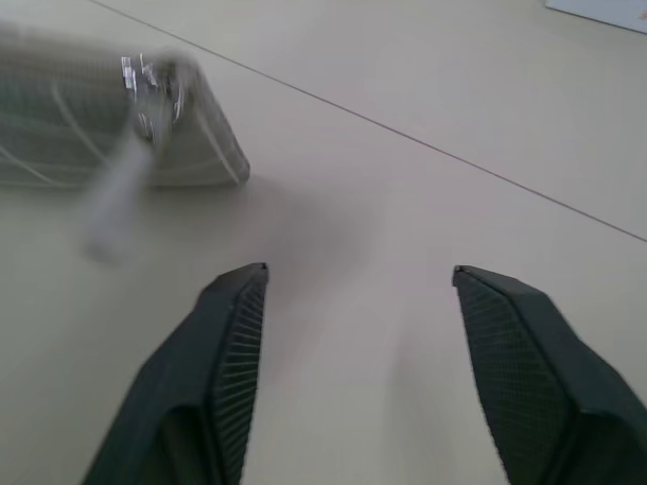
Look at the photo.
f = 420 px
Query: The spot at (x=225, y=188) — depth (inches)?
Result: ~8.9 inches
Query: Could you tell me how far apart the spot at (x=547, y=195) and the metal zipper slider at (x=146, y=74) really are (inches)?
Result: ~8.4 inches
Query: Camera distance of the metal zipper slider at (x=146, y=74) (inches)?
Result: ~5.5 inches
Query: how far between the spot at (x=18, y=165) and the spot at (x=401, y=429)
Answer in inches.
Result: ~7.9 inches
